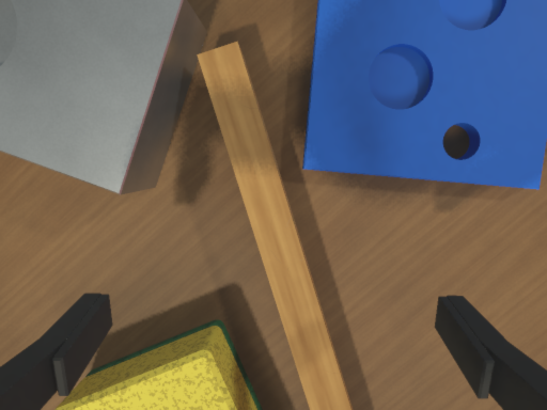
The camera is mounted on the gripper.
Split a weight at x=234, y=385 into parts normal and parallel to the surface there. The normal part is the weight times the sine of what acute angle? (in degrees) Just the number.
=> 0
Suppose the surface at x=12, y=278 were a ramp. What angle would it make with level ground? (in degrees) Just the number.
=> 0
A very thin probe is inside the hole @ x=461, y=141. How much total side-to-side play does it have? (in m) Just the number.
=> 0.014
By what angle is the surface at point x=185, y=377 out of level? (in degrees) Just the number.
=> 0
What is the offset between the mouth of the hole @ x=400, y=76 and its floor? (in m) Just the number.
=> 0.005
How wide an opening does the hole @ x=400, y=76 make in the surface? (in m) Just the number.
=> 0.024
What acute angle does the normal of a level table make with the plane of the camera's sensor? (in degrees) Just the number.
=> 84
